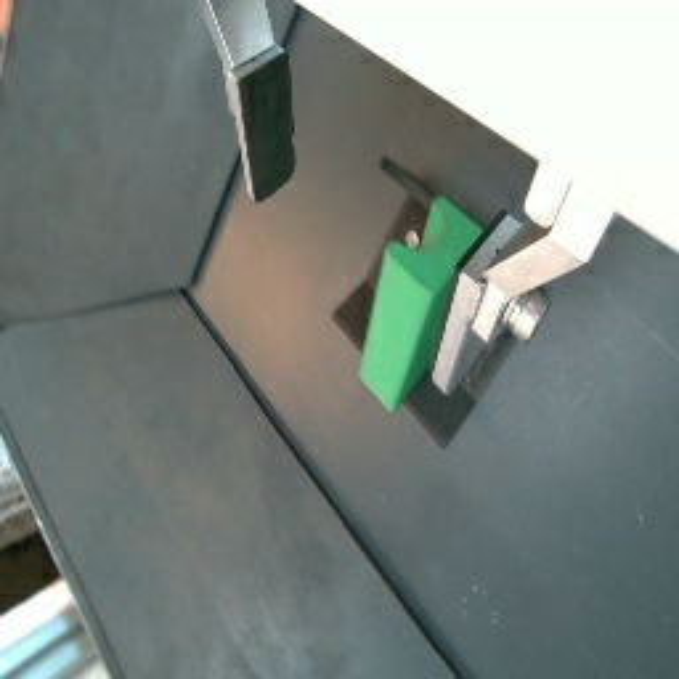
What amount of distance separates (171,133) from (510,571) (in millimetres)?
422

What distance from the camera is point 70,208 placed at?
42.2cm

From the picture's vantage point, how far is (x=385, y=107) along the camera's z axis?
0.346 meters

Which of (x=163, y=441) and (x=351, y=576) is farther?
(x=163, y=441)

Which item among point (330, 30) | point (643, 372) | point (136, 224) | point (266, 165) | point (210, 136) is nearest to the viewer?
point (266, 165)

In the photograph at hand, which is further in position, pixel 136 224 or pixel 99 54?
pixel 136 224

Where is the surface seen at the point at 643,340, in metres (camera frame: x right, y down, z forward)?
(0.206, 0.001, 0.271)

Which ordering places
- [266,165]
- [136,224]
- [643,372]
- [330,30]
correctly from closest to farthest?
[266,165] < [643,372] < [330,30] < [136,224]

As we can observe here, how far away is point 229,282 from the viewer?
0.447 metres

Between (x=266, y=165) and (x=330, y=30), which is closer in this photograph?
(x=266, y=165)

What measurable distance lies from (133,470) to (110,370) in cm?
9.3

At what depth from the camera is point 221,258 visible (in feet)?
1.474

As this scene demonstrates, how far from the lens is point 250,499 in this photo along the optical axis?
1.287 ft

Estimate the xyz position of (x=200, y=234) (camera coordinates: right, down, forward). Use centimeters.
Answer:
(-14.2, -8.5, 44.5)

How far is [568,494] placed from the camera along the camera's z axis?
0.300 metres

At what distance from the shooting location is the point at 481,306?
0.111 m

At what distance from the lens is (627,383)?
27.7 cm

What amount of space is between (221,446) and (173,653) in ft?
0.451

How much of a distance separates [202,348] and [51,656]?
251 mm

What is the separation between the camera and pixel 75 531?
14.97 inches

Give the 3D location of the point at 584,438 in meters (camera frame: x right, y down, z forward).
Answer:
(0.180, 0.053, 0.292)

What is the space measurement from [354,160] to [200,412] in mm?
240

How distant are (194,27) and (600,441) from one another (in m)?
0.418
